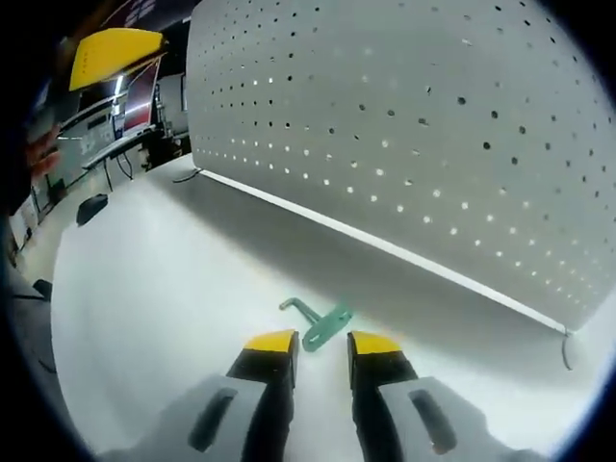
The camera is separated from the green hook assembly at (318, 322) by 132 millimeters.
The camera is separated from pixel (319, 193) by 210 millimeters.
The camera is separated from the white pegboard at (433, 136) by 120 millimeters.
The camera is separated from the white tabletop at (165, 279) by 146 millimeters.
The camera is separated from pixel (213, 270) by 163 millimeters.
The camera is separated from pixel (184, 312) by 126 millimeters.
